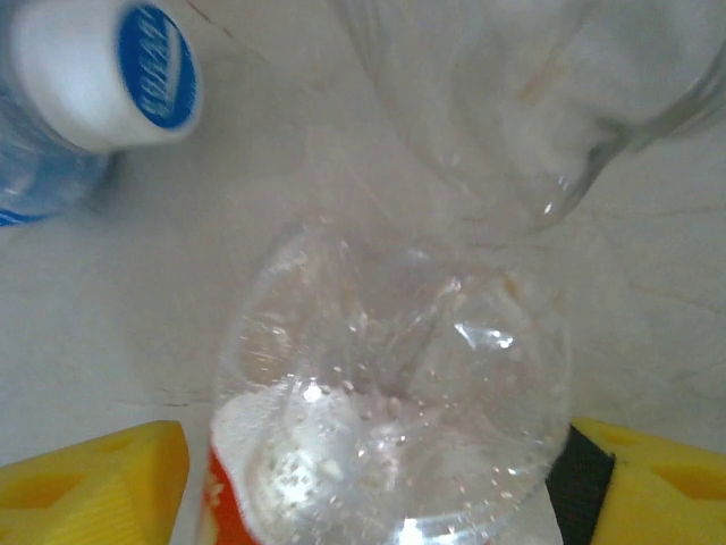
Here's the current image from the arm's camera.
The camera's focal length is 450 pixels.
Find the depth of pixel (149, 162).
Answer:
approximately 13.4 cm
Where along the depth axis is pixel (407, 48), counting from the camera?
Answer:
approximately 10.9 cm
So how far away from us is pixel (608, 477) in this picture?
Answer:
approximately 7.0 cm
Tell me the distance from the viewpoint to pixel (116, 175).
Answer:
approximately 13.7 cm
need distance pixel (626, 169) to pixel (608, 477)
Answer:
approximately 6.5 cm
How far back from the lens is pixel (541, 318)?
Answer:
approximately 10.5 cm
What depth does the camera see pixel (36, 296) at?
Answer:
approximately 15.2 cm
